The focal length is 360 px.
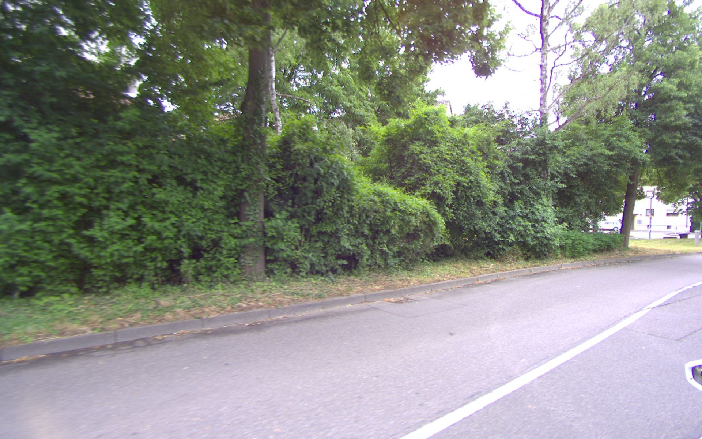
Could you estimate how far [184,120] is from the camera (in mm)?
6808

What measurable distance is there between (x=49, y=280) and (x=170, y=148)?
8.05ft

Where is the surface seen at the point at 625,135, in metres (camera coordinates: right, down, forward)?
(11.15, -3.42, 14.80)

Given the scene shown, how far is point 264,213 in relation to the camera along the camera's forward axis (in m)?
7.68

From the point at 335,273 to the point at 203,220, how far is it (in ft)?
10.1

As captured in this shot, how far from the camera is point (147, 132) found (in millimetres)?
5640

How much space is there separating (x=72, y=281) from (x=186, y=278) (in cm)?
169

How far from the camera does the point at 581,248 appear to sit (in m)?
14.7

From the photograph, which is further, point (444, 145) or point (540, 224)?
point (540, 224)

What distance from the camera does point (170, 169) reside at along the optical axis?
587 cm

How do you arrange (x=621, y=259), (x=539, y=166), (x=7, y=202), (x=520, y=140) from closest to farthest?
(x=7, y=202) < (x=520, y=140) < (x=539, y=166) < (x=621, y=259)

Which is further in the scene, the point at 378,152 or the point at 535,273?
the point at 378,152

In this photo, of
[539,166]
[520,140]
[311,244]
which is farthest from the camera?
[539,166]

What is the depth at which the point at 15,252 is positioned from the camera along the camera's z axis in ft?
15.2

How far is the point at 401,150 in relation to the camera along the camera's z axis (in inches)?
432

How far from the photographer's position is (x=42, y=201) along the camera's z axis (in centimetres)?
481

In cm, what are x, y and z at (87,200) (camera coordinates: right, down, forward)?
(-372, -29, 503)

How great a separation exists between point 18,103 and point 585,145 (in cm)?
1767

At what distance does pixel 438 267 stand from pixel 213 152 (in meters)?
6.43

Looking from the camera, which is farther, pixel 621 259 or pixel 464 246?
pixel 621 259

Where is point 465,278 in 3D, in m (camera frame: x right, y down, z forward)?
(2.86, 1.40, 9.22)

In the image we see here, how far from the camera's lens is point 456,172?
10089 mm

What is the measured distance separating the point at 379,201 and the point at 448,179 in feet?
8.91
